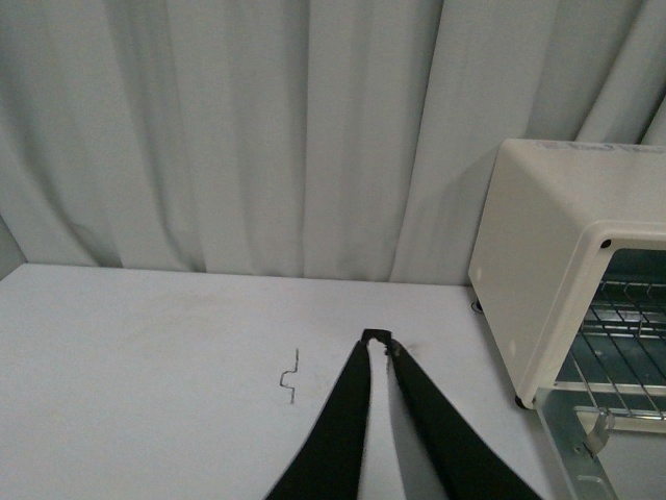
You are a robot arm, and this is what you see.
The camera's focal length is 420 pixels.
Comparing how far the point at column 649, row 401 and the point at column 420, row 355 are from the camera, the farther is the point at column 420, row 355.
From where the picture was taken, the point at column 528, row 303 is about 36.8 cm away.
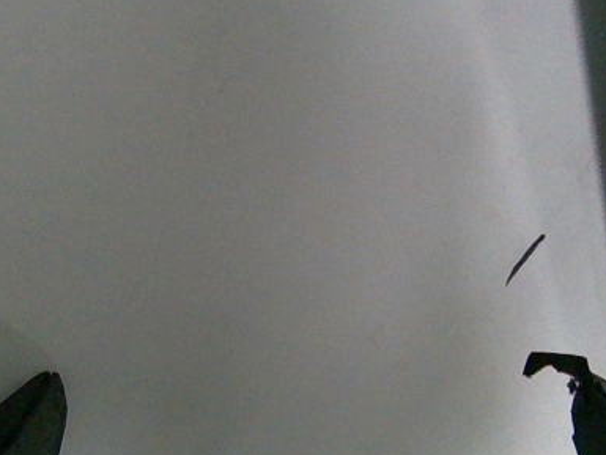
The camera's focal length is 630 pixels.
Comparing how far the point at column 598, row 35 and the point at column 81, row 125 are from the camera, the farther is the point at column 598, row 35.
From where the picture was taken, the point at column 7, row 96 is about 7.8 cm away.
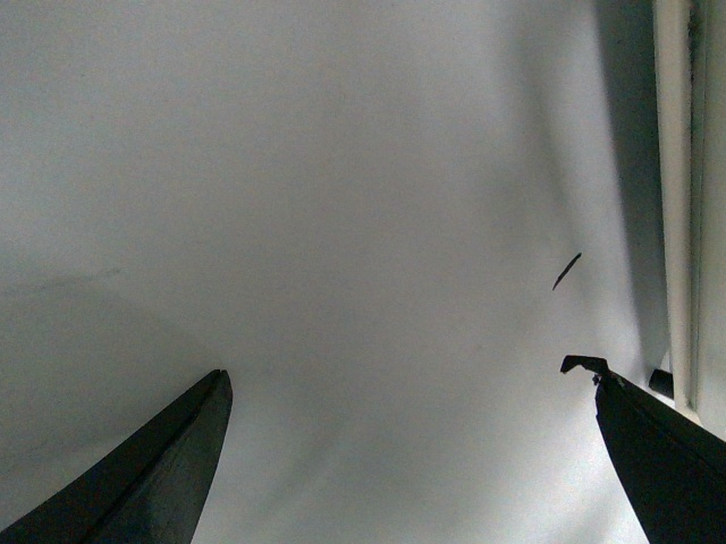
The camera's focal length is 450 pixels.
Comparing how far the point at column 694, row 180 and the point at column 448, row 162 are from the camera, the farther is the point at column 694, row 180.
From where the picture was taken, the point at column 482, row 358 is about 16.0 cm away.
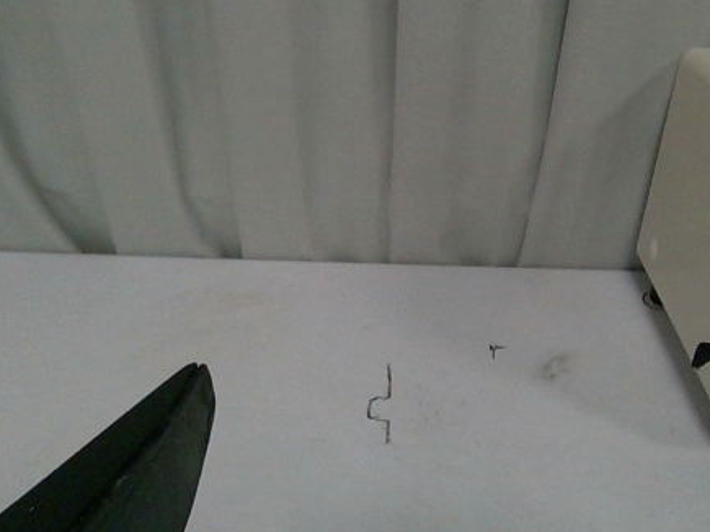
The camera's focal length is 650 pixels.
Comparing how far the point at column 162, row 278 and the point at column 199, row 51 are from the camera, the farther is the point at column 162, row 278.
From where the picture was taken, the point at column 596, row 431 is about 42.4 cm away.
